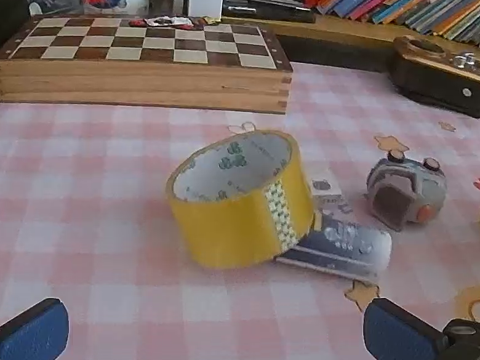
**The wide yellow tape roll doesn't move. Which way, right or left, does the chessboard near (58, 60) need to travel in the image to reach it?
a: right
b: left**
a

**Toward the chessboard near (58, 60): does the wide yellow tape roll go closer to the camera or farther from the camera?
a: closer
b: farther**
b

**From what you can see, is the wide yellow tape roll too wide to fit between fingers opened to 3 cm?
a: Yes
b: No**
a

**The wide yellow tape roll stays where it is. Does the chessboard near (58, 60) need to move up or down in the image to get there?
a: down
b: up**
a

